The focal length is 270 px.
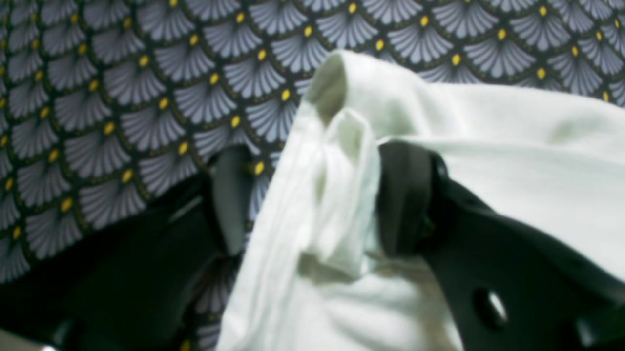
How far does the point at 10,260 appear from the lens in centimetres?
12.9
